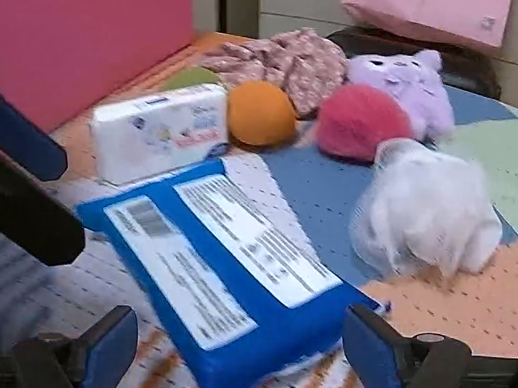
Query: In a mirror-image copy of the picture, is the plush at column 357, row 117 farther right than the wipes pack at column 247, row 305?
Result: No
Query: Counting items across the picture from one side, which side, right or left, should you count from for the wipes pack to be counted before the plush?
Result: Left
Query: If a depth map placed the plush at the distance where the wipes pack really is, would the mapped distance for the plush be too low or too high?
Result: Too low
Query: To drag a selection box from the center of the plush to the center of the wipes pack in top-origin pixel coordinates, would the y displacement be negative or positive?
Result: Positive
